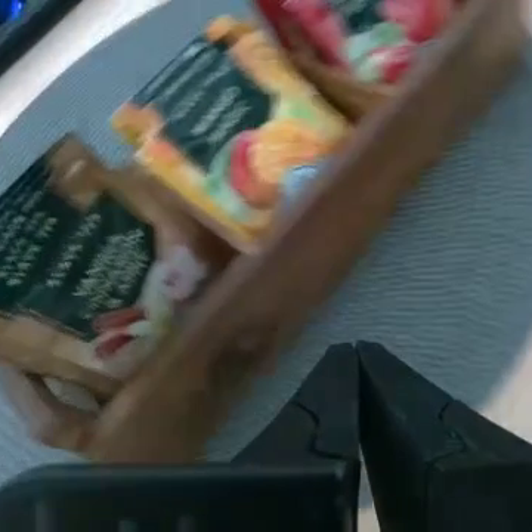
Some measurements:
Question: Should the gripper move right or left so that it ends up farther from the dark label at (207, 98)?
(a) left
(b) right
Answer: (b)

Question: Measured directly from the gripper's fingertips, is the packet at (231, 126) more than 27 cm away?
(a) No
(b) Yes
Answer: (a)

